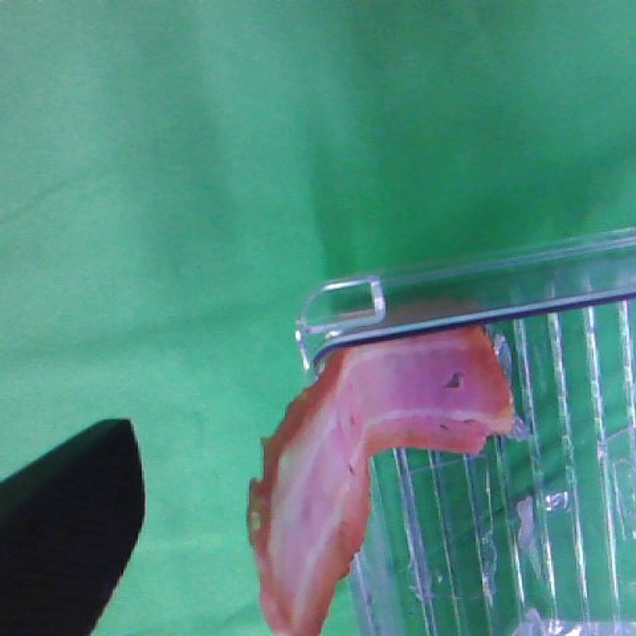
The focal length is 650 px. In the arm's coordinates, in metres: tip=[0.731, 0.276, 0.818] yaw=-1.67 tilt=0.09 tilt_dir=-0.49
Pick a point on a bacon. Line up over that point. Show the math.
Bacon: pixel (432, 391)
Going straight down, the gripper lands at: (389, 331)
Error right in the image ≈ 0.015 m
Error up in the image ≈ -0.025 m
Image right, in the arm's axes = (cos(yaw), sin(yaw)) = (cos(-1.67), sin(-1.67)) = (-0.099, -0.995)
Image up, in the arm's axes = (-sin(yaw), cos(yaw)) = (0.995, -0.099)
Move = error right · image right + error up · image up = 0.015 · (-0.099, -0.995) + (-0.025) · (0.995, -0.099) = (-0.026, -0.012) m
Target = tip + move = (0.731, 0.276) + (-0.026, -0.012) = (0.705, 0.264) m
Length of the move = √((-0.026)² + (-0.012)²) = 0.029 m
Lined up to begin with (within 0.02 m)? 0.029 ≥ 0.02, so no
